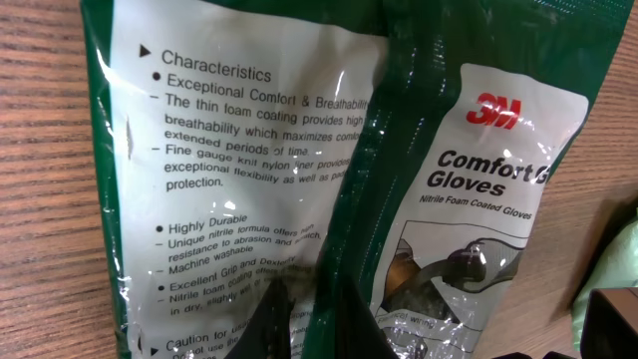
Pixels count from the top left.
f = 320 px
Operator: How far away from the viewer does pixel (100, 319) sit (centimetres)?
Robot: Looks like 8.1 centimetres.
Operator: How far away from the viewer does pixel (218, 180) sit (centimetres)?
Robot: Looks like 7.4 centimetres.
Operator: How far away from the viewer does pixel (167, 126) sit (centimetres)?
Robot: Looks like 6.5 centimetres.
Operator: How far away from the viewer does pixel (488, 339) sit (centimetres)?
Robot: Looks like 20.6 centimetres.
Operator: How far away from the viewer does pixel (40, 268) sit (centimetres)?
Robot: Looks like 7.0 centimetres.
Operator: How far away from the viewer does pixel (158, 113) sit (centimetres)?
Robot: Looks like 6.4 centimetres.
